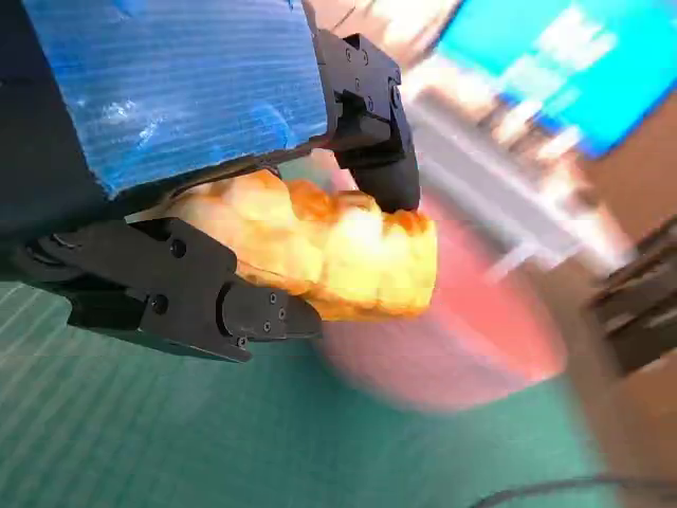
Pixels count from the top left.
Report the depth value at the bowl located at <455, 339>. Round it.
approx. 20 cm
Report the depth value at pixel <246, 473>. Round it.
approx. 20 cm
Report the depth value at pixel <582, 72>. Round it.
approx. 116 cm
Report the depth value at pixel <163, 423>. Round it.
approx. 20 cm
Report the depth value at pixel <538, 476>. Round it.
approx. 33 cm
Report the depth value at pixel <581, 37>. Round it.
approx. 111 cm
